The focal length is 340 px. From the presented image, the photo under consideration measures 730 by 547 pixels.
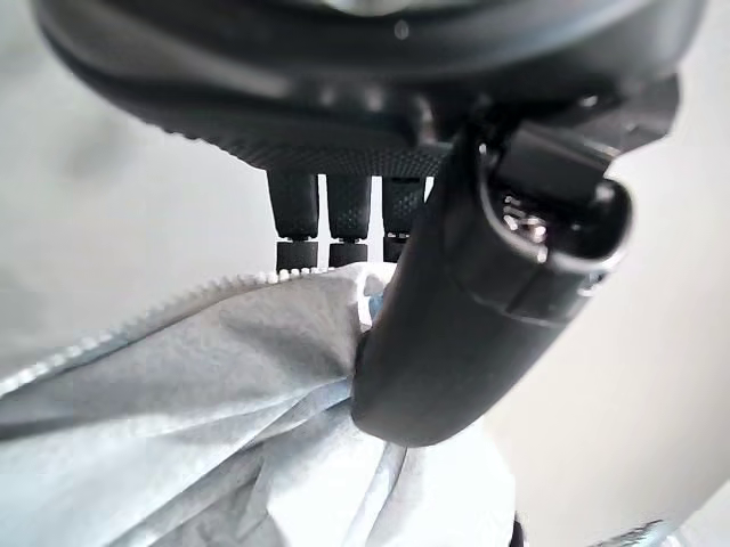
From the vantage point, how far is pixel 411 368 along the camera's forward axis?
0.238ft

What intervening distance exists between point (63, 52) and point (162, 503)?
3.56 inches

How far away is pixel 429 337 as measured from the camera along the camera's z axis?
66 millimetres

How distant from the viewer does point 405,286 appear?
6.6cm

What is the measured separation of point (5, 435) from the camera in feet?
0.257

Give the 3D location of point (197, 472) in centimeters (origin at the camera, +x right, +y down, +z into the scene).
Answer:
(-4.4, 4.4, 8.2)

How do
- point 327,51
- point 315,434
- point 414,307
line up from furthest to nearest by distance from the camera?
point 315,434 > point 414,307 > point 327,51

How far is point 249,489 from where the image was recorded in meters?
0.090

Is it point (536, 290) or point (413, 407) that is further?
point (413, 407)

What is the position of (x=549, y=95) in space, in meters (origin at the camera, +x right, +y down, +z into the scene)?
(0.023, -0.027, 0.048)

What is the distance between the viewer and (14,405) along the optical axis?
81 millimetres

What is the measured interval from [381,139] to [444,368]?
0.045 metres

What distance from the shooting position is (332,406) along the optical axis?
97mm

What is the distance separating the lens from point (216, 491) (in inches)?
3.44

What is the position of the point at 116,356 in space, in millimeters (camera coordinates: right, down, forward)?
(-67, 18, 88)

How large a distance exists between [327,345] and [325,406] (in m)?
0.019

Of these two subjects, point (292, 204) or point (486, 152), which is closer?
point (486, 152)

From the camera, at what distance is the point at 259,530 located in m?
0.087

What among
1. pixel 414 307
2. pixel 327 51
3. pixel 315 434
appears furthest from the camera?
pixel 315 434

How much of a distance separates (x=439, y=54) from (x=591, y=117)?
0.023 meters

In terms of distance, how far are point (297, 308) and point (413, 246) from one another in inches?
1.61
